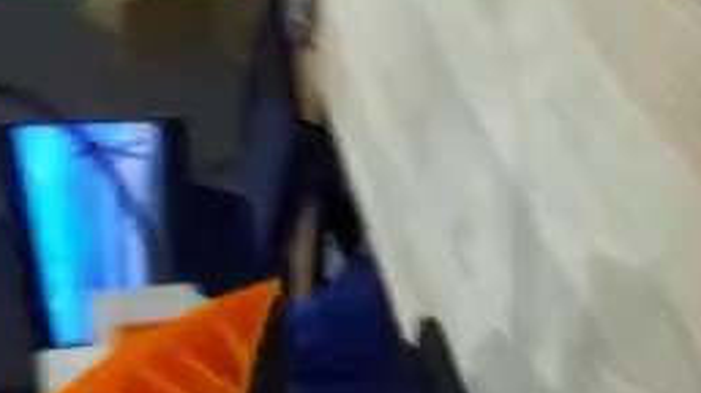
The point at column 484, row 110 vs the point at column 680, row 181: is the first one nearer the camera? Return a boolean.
False
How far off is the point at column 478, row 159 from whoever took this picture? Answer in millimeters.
520 millimetres
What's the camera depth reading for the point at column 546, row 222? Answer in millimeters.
431 millimetres
